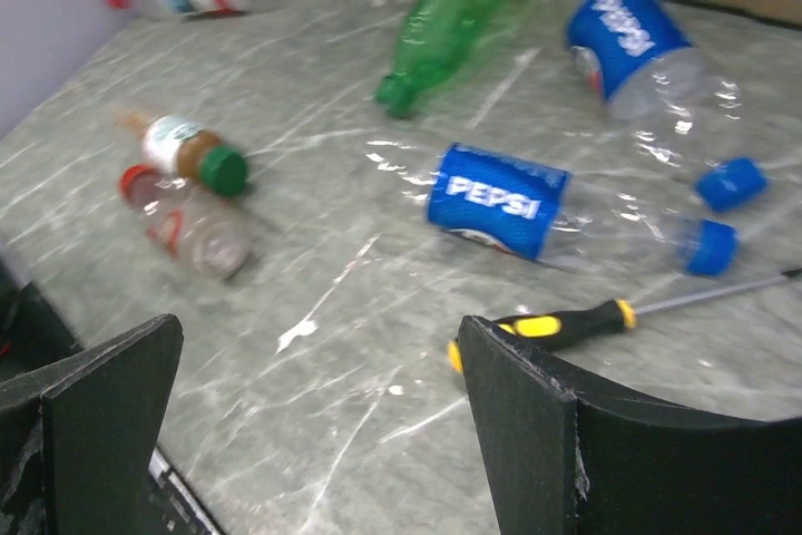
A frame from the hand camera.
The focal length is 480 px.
> Would pushing the blue cap at (731, 184) to the right, as seen from the camera, move it toward the translucent green plastic bottle at (442, 27)?
A. yes
B. no
B
> In the camera image, which one lacks the other on its left side: the blue cap at (731, 184) or the translucent green plastic bottle at (442, 27)?
A. the translucent green plastic bottle
B. the blue cap
A
